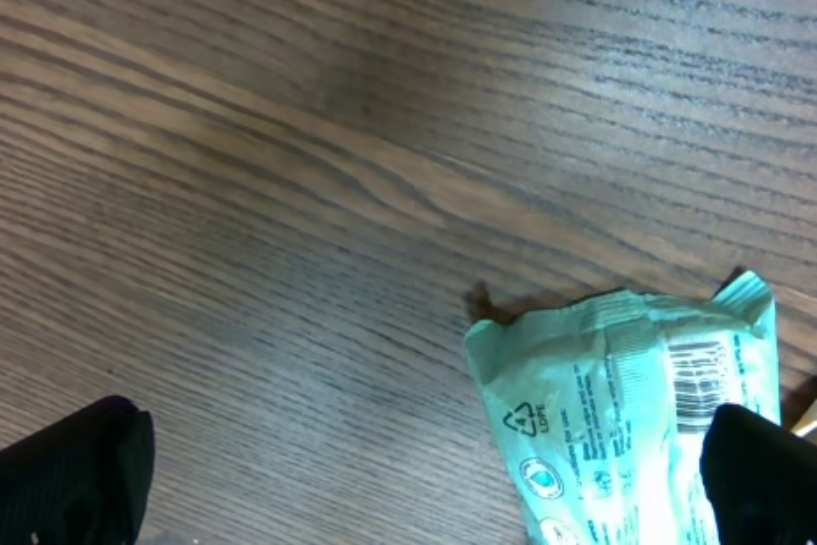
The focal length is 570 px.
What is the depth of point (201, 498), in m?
0.200
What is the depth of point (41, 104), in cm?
16.6
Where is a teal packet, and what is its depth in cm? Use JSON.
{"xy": [608, 375], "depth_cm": 14.6}
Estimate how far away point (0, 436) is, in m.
0.204
